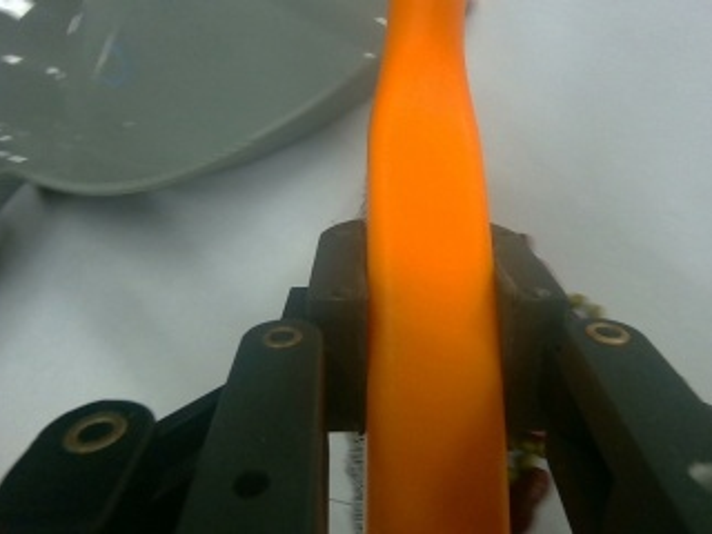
How far back from the lens is point x=606, y=163, in inches? Round it. Reply in plain English.
=> Along the camera's viewing axis, point x=606, y=163 is 6 inches out.
the depth at point x=690, y=74, in inches? Round it. Reply in plain English.
=> The scene depth at point x=690, y=74 is 6 inches.
distance camera point x=74, y=58
I need it in inches. Round it. Reply in plain English.
=> From the lens, point x=74, y=58 is about 8 inches away.
Depth of point x=10, y=196 from the viewer, in inches? Round it. Reply in plain English.
=> From the look of it, point x=10, y=196 is 7 inches from the camera.
